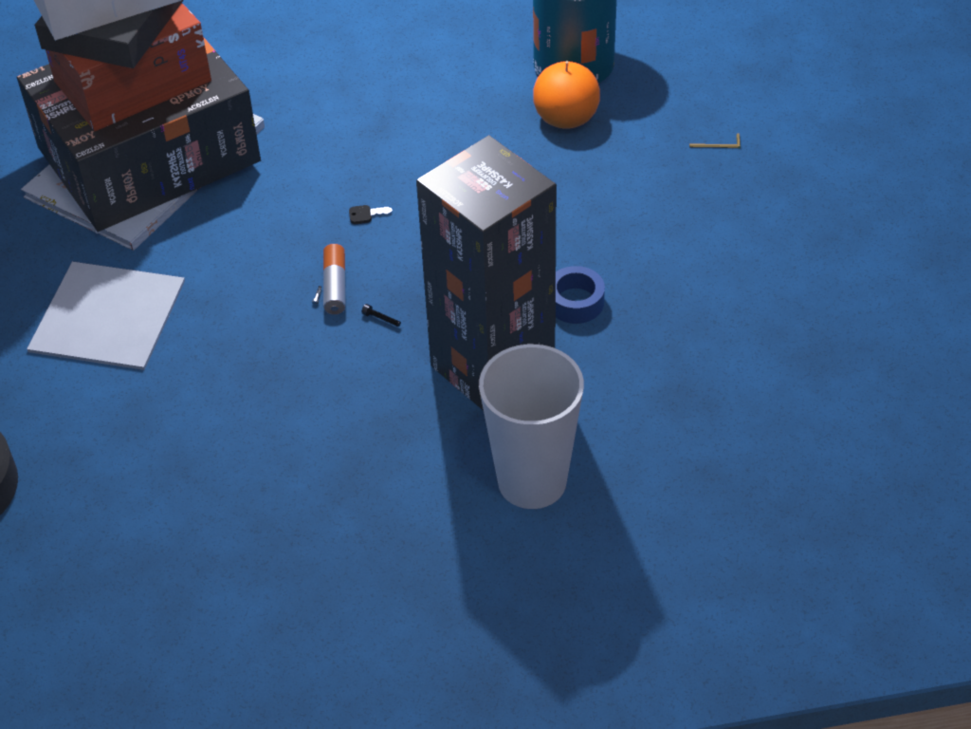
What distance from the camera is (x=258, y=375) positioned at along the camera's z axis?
1.352 metres

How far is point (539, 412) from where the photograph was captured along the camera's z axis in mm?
1256

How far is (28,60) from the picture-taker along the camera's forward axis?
1.618 m

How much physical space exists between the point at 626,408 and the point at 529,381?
0.117 meters

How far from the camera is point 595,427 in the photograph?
4.292ft

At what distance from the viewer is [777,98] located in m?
1.554

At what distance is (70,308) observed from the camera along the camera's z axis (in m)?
1.399

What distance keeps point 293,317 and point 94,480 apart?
0.216 metres

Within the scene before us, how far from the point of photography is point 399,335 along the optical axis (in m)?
1.376

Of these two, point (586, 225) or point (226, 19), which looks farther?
point (226, 19)

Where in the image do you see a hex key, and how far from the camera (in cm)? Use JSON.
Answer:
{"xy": [720, 145], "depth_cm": 151.0}

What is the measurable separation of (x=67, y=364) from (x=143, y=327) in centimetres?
6.8

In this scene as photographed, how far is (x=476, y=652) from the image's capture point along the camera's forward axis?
1.180 meters

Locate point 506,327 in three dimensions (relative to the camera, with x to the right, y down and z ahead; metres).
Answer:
(0.016, -0.027, 1.258)

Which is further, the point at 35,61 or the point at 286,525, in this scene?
the point at 35,61

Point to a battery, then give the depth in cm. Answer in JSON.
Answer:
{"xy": [334, 279], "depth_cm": 139.3}

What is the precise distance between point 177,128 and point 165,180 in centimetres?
5.3

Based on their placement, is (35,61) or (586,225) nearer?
(586,225)

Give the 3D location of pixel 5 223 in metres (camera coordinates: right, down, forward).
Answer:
(-0.419, -0.123, 1.473)
